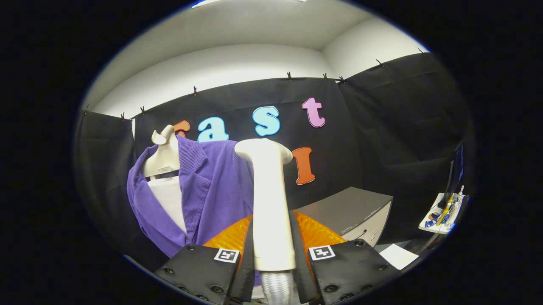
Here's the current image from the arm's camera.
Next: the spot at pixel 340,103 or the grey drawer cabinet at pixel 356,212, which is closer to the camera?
The grey drawer cabinet at pixel 356,212

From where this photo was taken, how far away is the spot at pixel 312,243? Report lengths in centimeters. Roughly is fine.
8 cm

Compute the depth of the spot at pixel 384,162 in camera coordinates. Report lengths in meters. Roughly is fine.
1.10 m

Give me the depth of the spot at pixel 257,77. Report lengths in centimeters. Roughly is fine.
148 cm

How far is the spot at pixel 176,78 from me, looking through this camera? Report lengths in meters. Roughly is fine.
1.33 m

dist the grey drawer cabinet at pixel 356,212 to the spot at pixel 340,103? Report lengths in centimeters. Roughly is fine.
138 cm

